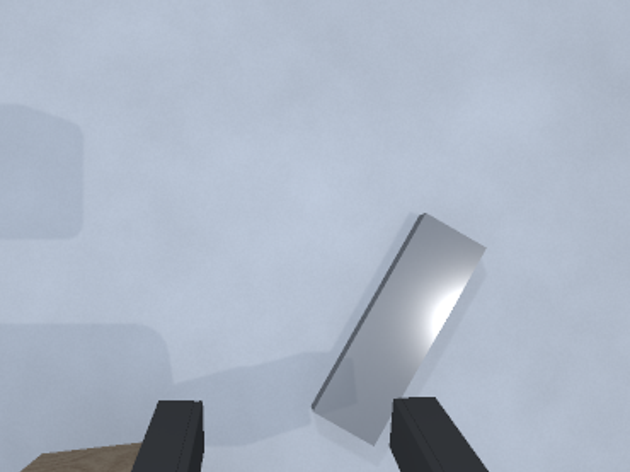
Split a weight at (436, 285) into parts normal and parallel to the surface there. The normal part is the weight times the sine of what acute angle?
90 deg.

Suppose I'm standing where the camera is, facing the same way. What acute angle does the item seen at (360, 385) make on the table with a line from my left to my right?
60 deg.

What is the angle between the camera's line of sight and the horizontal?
83 deg.

